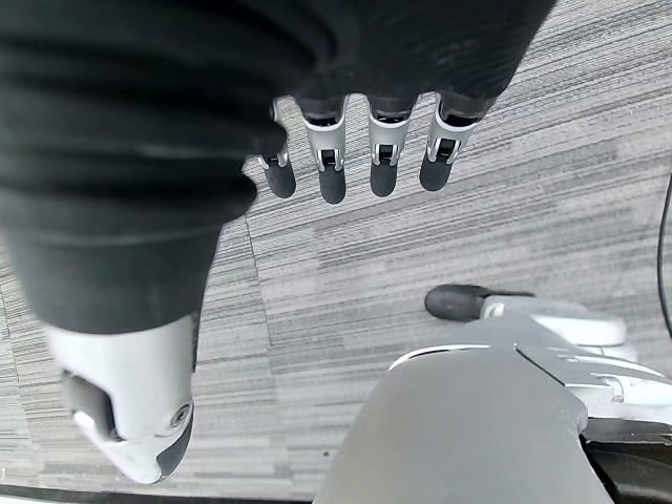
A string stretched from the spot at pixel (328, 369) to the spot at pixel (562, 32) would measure 69.6 cm.
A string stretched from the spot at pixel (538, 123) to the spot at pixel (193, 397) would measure 86.3 cm.
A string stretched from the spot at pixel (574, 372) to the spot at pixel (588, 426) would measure 4.1 cm.
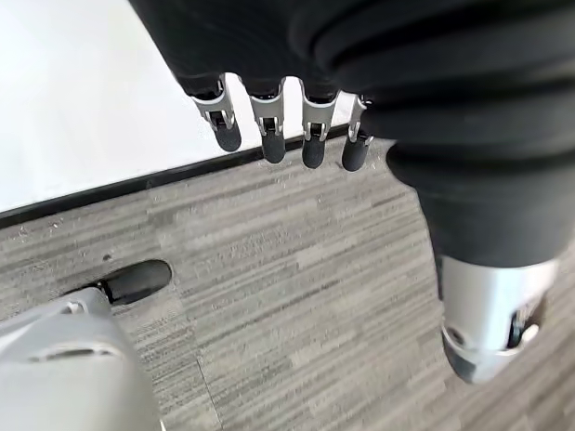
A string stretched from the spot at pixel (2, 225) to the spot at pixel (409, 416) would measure 89.3 cm.
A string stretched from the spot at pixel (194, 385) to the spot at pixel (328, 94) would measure 58.0 cm.
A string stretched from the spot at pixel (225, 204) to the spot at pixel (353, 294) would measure 35.1 cm.
